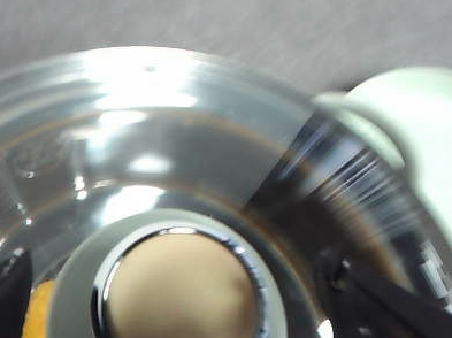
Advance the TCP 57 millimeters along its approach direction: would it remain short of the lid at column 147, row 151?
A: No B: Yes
B: Yes
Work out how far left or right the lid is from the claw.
13 millimeters to the left
